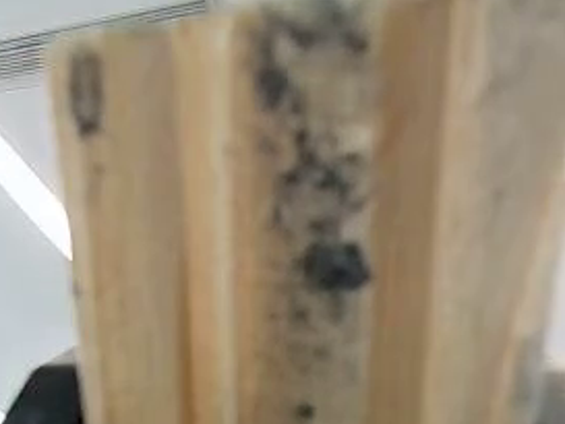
Question: What's the depth of pixel column 272, row 168 in this frame?
Answer: 2 inches.

Question: What's the distance to pixel column 371, row 141 from the camera position?
Answer: 2 inches.

Question: is pixel column 462, row 387 closer than 1 inch to the camera
Answer: No.

Question: Depth reading at pixel column 290, row 127?
Answer: 2 inches.

Question: Is it more than 1 inch from the camera to pixel column 166, row 143?
Answer: Yes.

Question: Determine whether pixel column 179, row 185 is positioned at a distance of less than 3 inches from the camera.
Answer: Yes.

